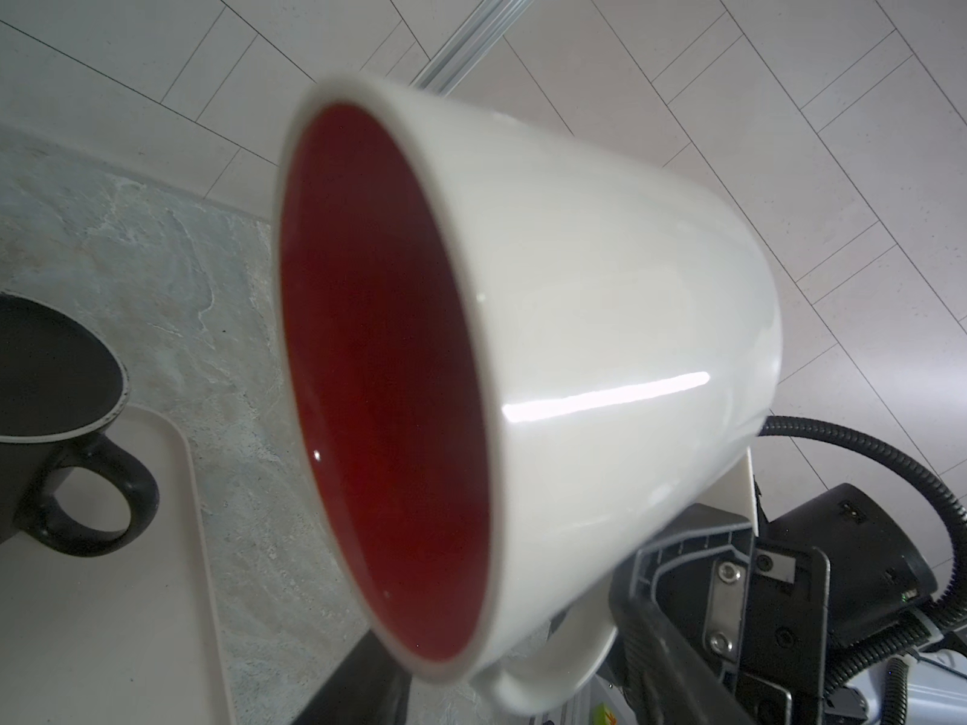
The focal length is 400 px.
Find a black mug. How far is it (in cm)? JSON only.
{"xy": [43, 379], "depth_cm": 18.4}
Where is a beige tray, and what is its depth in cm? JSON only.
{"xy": [88, 638], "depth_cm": 21.6}
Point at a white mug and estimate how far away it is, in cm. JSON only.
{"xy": [527, 308], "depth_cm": 4.8}
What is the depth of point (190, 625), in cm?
25.5
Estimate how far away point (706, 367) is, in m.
0.072
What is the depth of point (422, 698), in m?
0.362
